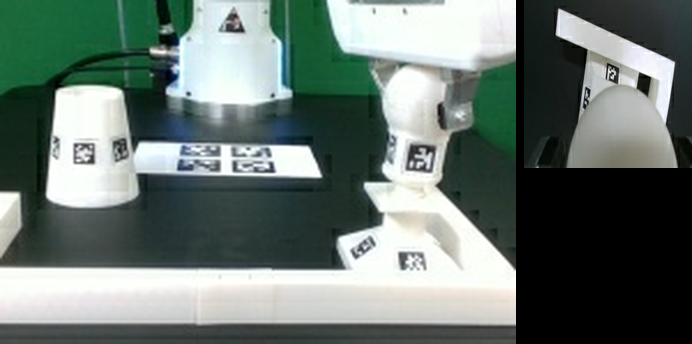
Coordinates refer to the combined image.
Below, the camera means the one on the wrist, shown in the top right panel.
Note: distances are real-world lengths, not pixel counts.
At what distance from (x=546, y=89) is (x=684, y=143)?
0.189m

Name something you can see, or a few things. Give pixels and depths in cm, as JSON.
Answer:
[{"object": "bulb", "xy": [618, 127], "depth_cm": 5.9}]

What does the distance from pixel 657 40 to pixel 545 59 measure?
0.599 feet

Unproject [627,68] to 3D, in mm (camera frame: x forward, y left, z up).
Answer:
(185, -29, 12)

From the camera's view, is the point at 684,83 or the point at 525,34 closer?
the point at 525,34

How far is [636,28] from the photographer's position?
0.196 metres

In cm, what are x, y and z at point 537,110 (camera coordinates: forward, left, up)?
(19.2, 11.7, -2.5)

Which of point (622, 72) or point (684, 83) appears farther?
point (684, 83)

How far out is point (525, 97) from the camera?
19.0cm

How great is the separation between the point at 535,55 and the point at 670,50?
0.724ft

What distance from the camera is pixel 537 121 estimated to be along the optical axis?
7.62 inches

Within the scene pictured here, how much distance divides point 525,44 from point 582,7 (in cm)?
9.4

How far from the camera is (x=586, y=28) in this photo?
159mm

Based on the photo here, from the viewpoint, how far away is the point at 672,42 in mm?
202

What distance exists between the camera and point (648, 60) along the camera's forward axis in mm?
169

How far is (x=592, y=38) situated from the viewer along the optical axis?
0.526ft

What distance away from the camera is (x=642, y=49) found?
0.167 metres
